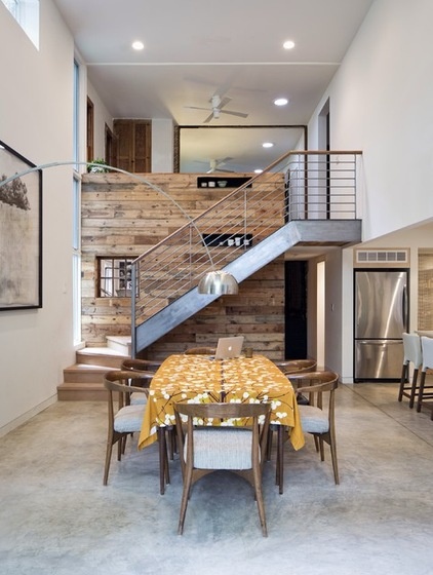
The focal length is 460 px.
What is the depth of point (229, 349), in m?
4.504
